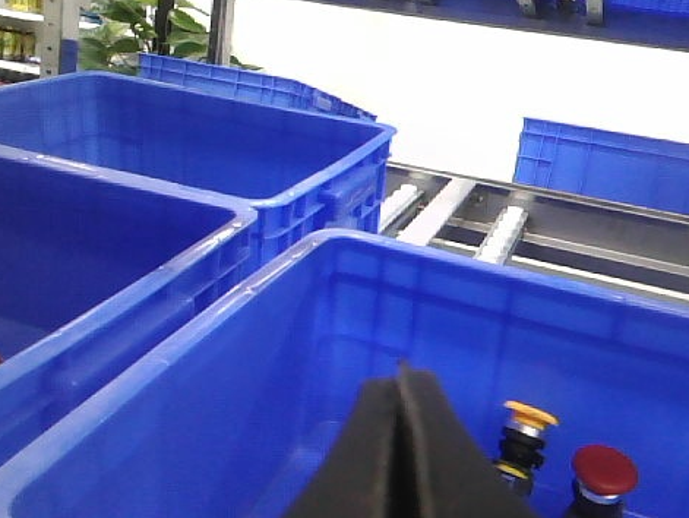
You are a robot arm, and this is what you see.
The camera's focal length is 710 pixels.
(1) quick check: the box at (142,476) or the roller conveyor at (623,242) closer to cam?
Solution: The box.
(2) quick check: the surface at (182,76) or the surface at (382,242) closer to cam?
Solution: The surface at (382,242).
(3) quick check: the surface at (401,346) or the surface at (653,239) closer to cam?
Solution: The surface at (401,346).
(4) quick check: the surface at (462,490) or the surface at (107,281) closer to cam?
Solution: The surface at (462,490).
(5) Could you estimate how far the surface at (364,432) is from the camera?
Solution: Around 9.4 cm.
